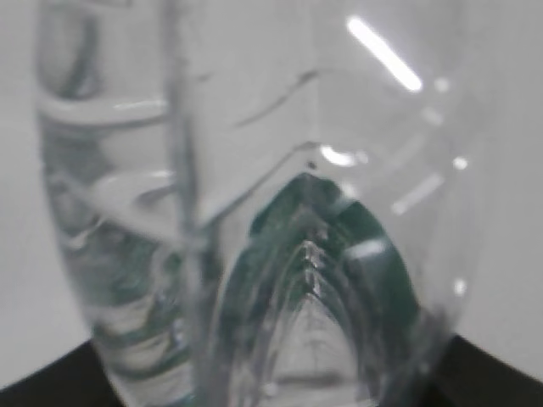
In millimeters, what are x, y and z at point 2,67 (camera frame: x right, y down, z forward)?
(-156, -70, 241)

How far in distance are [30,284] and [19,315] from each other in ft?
0.064

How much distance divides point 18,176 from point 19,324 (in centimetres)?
9.5

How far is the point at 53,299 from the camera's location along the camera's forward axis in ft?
0.979

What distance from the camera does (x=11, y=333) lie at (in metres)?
0.264

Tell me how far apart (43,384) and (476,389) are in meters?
0.065

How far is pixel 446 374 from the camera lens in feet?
0.219

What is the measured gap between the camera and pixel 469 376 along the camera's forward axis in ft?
0.215

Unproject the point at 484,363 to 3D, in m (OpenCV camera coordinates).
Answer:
(0.036, 0.030, 0.072)

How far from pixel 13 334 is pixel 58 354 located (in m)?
0.050

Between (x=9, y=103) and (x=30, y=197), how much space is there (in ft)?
0.199

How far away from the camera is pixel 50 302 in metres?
0.296

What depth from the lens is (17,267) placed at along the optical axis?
0.264 meters

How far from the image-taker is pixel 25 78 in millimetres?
257

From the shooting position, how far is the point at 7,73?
0.802 ft

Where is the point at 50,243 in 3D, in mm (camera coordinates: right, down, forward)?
(-154, 39, 290)

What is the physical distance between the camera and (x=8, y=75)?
24.6 centimetres

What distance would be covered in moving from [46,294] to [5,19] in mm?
178
